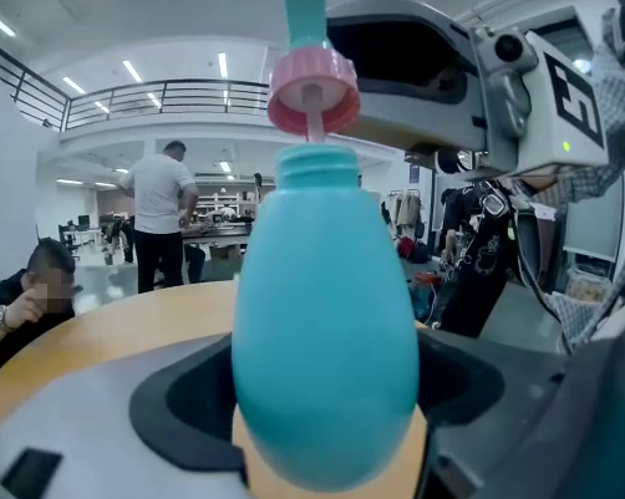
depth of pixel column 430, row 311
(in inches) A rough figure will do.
around 57 inches
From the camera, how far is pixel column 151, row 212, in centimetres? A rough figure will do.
around 112 centimetres
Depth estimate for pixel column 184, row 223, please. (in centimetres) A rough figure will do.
around 122 centimetres
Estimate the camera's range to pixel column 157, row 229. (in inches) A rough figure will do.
around 46 inches
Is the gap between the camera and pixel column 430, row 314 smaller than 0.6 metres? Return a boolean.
false
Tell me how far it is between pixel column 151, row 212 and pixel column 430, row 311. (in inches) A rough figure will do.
around 93 inches
